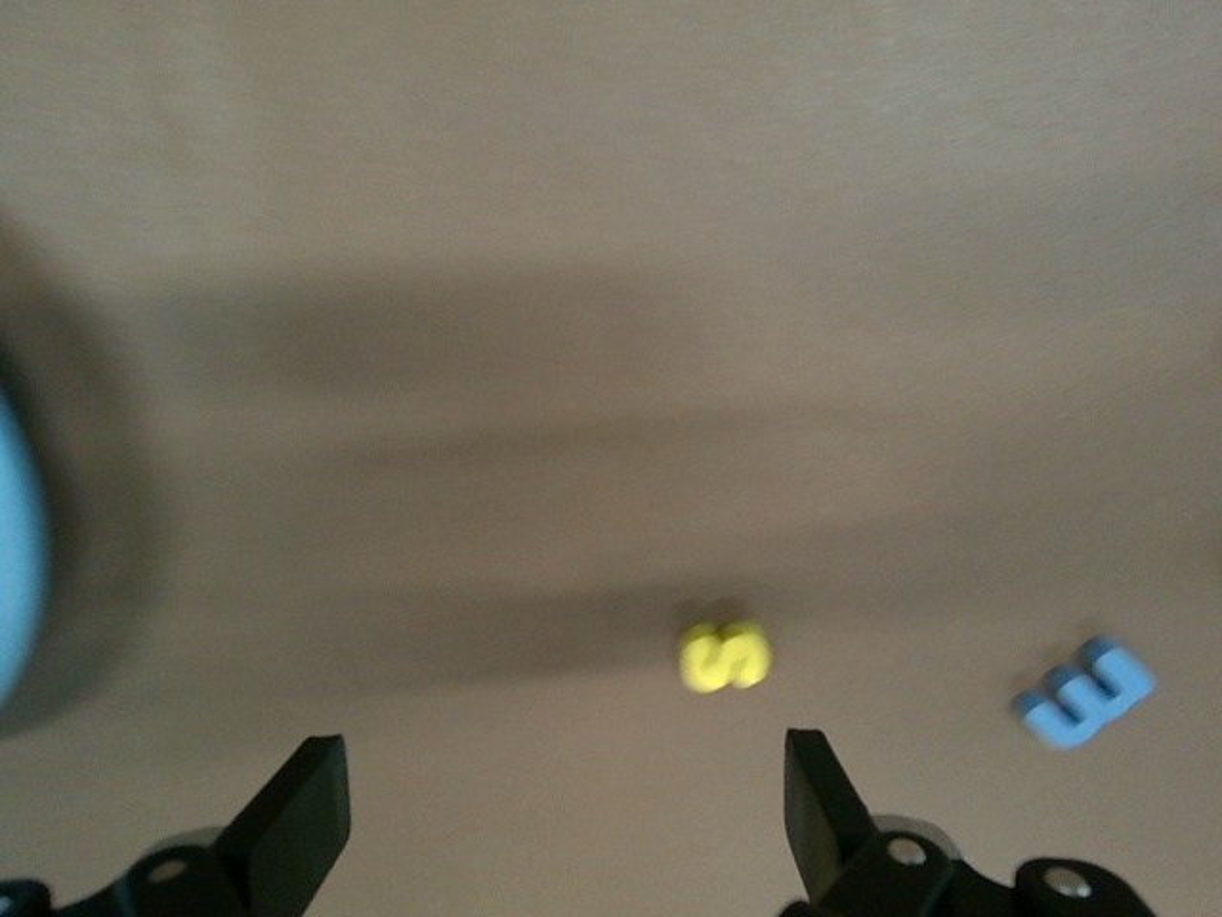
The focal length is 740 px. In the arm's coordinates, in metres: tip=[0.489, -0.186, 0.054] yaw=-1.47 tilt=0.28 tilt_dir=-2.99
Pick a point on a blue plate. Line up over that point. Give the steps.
Blue plate: pixel (23, 507)
Going straight down, the gripper lands at: (579, 598)
Offset right in the picture ≈ -0.141 m
Offset up in the picture ≈ 0.042 m
Picture right, in the arm's axes = (cos(yaw), sin(yaw)) = (cos(-1.47), sin(-1.47)) = (0.101, -0.995)
Picture up, in the arm's axes = (-sin(yaw), cos(yaw)) = (0.995, 0.101)
Move = offset right × picture right + offset up × picture up = -0.141 × (0.101, -0.995) + 0.042 × (0.995, 0.101) = (0.028, 0.145) m
Target = tip + move = (0.489, -0.186) + (0.028, 0.145) = (0.517, -0.041) m
Distance to move = √(0.028² + 0.145²) = 0.148 m
Lined up before moving (within 0.02 m)? 0.148 ≥ 0.02, so no
